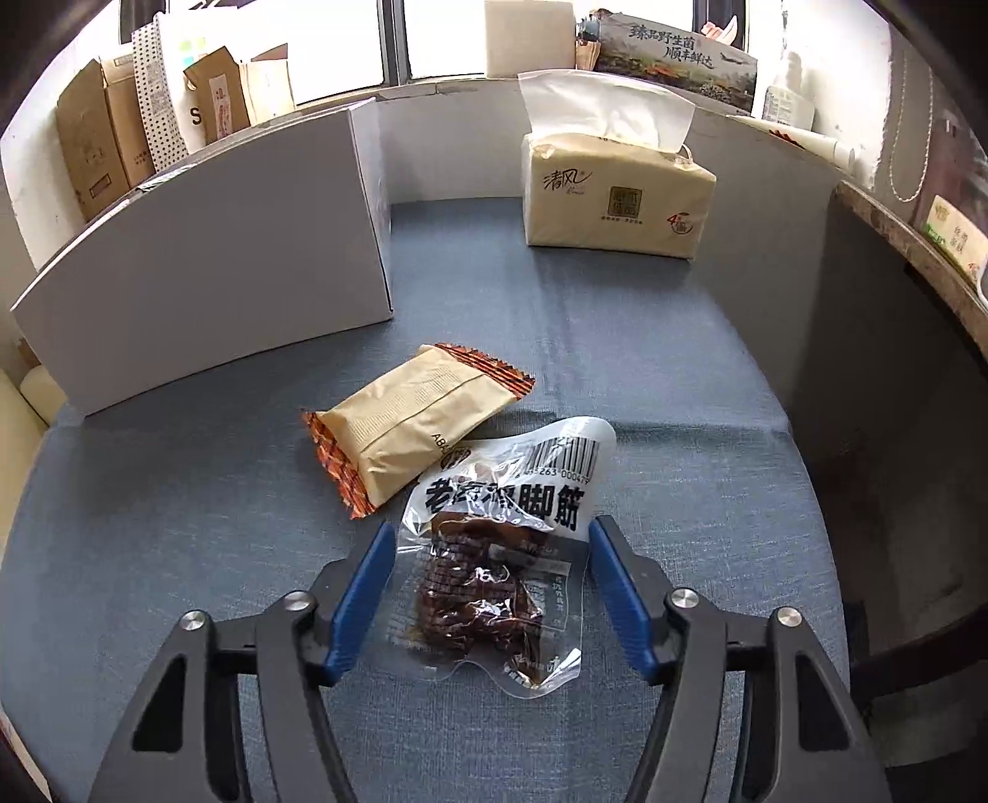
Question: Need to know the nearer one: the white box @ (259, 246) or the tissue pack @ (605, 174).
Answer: The white box

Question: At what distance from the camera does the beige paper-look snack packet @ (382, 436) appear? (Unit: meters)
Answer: 0.130 m

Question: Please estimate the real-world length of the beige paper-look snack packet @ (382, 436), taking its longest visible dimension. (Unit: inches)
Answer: 3.4 in

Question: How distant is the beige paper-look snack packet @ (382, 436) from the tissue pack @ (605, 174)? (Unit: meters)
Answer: 0.215 m

